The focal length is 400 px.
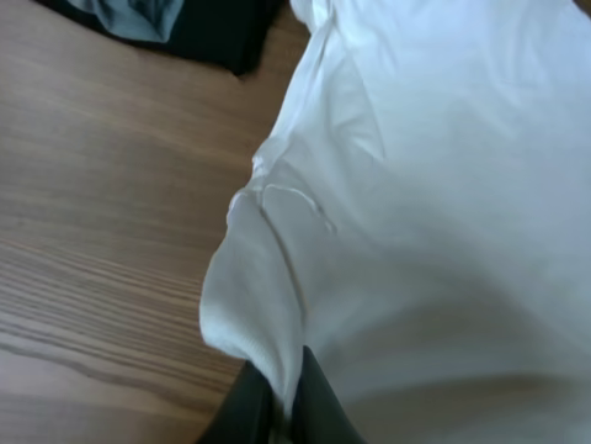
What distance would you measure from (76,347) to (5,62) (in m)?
0.270

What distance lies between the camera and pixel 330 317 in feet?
0.966

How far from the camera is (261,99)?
391mm

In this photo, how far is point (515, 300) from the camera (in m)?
0.349

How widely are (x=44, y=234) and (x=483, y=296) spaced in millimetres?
398

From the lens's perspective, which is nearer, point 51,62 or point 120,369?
point 51,62

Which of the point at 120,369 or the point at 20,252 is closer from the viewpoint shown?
the point at 20,252

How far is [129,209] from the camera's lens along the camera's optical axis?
0.379 metres

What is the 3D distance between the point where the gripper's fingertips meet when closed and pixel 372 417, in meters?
0.241

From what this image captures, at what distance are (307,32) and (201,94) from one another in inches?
4.73

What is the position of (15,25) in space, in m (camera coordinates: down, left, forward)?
(-0.170, 0.243, 0.337)

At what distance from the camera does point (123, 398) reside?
405mm

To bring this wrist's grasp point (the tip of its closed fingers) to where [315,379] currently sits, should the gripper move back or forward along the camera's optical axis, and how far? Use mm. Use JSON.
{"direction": "back", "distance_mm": 21}

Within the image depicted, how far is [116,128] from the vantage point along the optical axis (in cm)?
36.6

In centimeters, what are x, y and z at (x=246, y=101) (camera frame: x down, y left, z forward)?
(-11.7, 4.8, 38.8)

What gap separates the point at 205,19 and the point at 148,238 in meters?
0.206

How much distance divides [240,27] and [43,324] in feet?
1.094

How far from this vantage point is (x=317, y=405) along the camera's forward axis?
65mm

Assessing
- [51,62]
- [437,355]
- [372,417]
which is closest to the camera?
[372,417]

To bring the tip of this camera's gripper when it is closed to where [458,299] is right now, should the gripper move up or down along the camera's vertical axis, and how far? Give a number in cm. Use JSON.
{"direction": "down", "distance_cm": 3.0}

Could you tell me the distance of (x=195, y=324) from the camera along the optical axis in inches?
16.11

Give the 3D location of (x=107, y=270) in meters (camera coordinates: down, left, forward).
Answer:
(0.047, 0.183, 0.383)

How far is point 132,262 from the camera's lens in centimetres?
38.7

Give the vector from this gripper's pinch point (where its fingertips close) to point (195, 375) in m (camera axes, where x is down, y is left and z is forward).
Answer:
(0.128, 0.103, 0.322)

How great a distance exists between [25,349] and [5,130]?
0.208m

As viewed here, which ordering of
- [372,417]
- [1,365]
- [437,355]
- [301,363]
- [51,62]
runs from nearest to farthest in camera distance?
[301,363] → [372,417] → [437,355] → [51,62] → [1,365]

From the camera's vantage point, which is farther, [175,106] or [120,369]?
[120,369]
